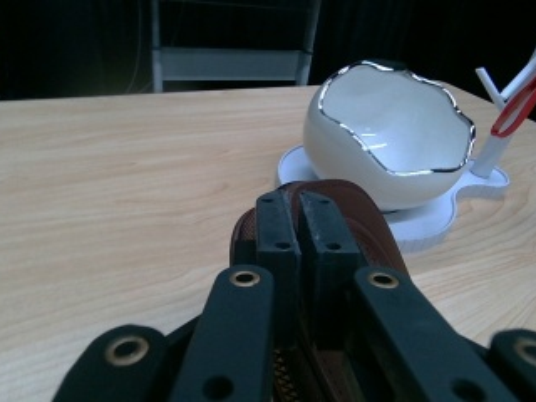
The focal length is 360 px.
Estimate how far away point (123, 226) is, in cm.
28.1
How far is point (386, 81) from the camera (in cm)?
31.4
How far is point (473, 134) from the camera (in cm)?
28.7
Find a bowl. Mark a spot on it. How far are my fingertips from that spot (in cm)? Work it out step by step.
Where the fingertips would meet: at (287, 225), depth ~ 11.4 cm
Bowl: at (391, 133), depth ~ 35.4 cm
Ahead = object depth - fingertip depth = 35.4 - 11.4 = 24.0 cm
Right of the fingertips ~ 12.2 cm
Down from the fingertips ~ -7.4 cm
Distance = sqrt(ahead**2 + right**2 + down**2) = sqrt(24.0**2 + 12.2**2 + (-7.4)**2) = 27.9 cm
